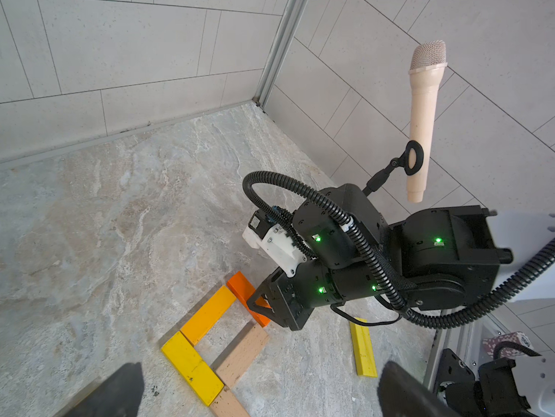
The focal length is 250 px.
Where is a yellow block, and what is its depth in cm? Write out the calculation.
Pixel: (178, 350)
Opposite edges: (169, 340), (216, 396)
Size in the image = √((216 − 169)² + (396 − 340)²) = 73 px
Physical size ≈ 8.9 cm
Distance = focal length × physical size / size in the image = 250 × 8.9 / 73 = 30.5 cm
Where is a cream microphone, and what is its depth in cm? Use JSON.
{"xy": [427, 66], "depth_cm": 36.2}
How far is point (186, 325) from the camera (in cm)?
34.1
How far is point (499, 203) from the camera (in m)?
0.520
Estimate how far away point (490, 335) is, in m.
0.580
